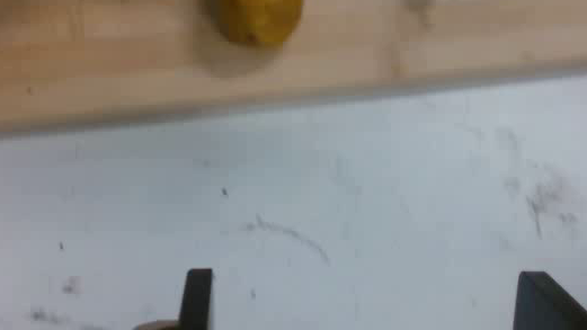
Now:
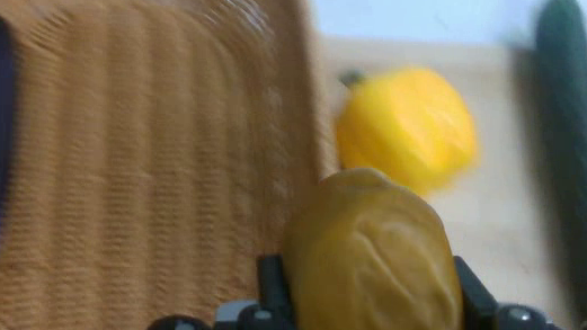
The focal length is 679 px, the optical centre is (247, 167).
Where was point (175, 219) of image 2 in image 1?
out of view
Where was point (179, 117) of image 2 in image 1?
out of view
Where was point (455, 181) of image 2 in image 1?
out of view
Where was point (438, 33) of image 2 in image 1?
out of view
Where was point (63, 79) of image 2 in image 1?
out of view
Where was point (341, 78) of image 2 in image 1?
out of view
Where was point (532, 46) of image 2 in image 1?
out of view
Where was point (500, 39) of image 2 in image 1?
out of view
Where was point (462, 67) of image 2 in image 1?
out of view
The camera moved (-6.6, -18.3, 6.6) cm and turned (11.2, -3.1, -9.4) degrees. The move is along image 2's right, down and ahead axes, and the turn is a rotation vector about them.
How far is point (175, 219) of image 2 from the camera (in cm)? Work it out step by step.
Same point in image 1: out of view, so can't triangulate
Depth by eye ≈ 42.6 cm
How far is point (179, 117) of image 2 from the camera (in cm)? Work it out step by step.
Same point in image 1: out of view, so can't triangulate
Depth by eye ≈ 45.6 cm
